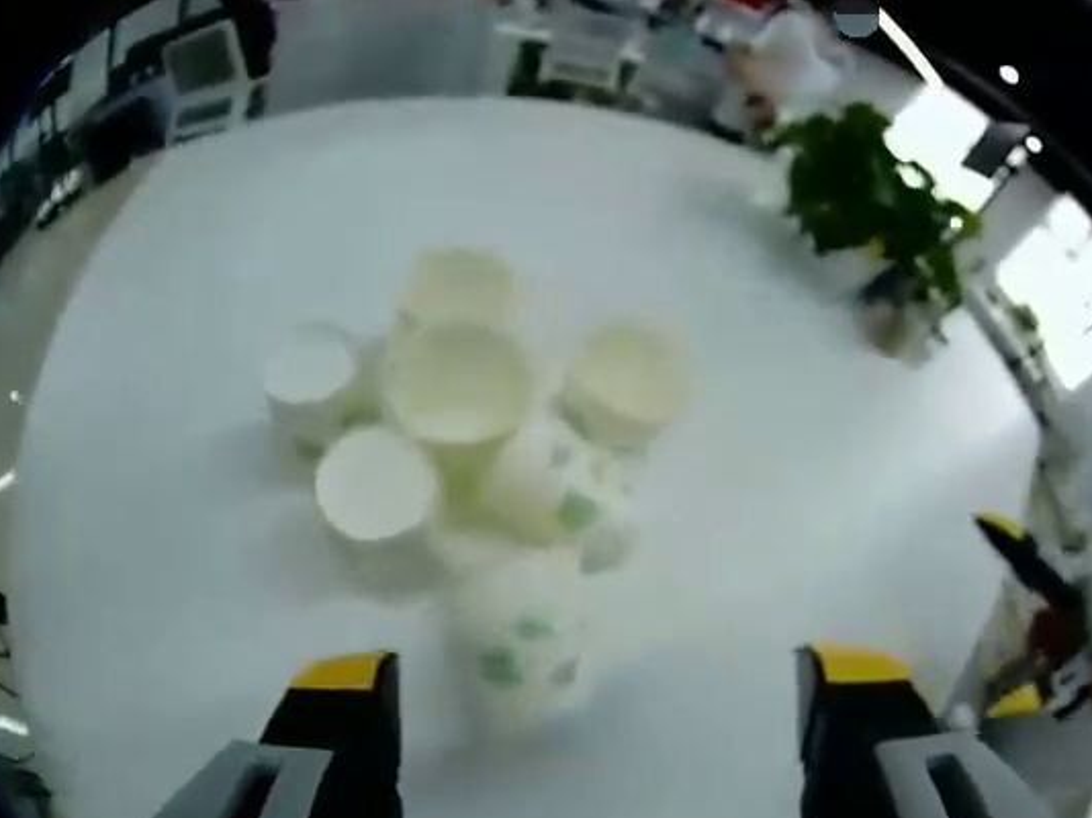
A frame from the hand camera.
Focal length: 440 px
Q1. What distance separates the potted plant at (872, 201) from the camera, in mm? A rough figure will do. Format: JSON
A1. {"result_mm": 394}

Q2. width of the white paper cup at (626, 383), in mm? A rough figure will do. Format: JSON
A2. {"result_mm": 61}

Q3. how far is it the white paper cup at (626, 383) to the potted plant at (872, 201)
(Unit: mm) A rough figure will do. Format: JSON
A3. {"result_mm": 488}

